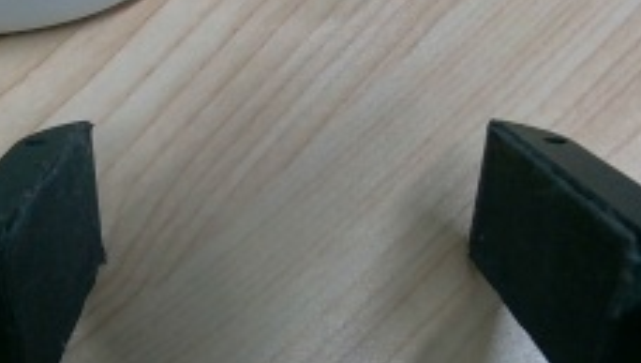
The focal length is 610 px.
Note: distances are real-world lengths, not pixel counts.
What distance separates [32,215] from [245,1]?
0.251ft

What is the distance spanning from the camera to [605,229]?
0.220 feet

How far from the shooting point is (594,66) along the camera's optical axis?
0.432ft

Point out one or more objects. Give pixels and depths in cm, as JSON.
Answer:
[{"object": "table", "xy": [327, 57], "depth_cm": 12.5}]

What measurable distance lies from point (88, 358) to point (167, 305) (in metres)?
0.015

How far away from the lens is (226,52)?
0.123 metres

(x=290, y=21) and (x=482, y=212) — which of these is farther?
(x=290, y=21)

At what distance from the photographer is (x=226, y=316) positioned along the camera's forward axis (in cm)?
10.0

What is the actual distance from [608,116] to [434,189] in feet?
0.131

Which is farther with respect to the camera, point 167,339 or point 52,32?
point 52,32

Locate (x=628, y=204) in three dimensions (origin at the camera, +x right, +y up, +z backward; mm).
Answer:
(32, -2, -69)

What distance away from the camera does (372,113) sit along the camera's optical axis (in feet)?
0.395

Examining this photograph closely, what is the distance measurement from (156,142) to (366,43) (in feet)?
0.157

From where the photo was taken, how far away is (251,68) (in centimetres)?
12.2

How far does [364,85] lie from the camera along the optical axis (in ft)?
0.404

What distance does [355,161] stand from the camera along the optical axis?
0.115m

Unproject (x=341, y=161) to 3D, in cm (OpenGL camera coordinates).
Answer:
(0.4, 0.4, -11.5)
